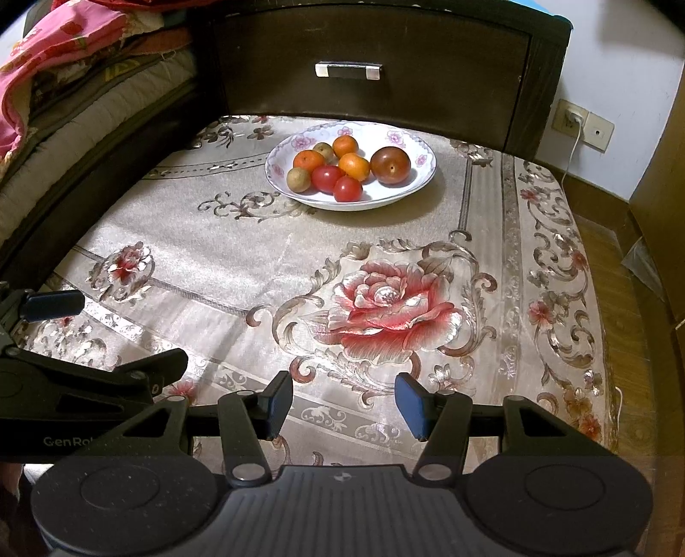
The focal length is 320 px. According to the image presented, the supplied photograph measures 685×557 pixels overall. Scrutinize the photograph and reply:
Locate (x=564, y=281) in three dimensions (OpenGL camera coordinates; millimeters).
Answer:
(202, 19, -241)

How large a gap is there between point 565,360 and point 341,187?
242 millimetres

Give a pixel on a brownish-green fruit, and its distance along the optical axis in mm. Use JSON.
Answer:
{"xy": [298, 179], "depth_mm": 291}

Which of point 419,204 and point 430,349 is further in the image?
point 419,204

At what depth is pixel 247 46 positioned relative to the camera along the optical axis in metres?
0.343

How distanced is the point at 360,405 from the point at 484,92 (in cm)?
38.9

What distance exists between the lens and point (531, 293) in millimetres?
234

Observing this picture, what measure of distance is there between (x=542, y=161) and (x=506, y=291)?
0.677 m

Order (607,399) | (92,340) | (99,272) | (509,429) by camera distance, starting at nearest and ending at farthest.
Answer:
(509,429)
(607,399)
(92,340)
(99,272)

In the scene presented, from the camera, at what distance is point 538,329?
0.214m

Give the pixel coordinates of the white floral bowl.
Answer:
(411, 184)

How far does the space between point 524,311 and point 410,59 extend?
33.1 cm

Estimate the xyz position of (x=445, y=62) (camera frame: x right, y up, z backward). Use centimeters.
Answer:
(12.6, 29.8, -29.7)

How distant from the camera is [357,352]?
21.5 centimetres

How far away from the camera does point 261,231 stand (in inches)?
11.48

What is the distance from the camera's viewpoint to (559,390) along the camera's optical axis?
18.3 cm

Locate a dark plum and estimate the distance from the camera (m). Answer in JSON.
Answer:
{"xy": [389, 165], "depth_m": 0.289}

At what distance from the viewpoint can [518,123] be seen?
1.054ft

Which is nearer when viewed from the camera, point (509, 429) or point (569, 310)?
point (509, 429)

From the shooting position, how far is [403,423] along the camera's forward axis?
184 mm
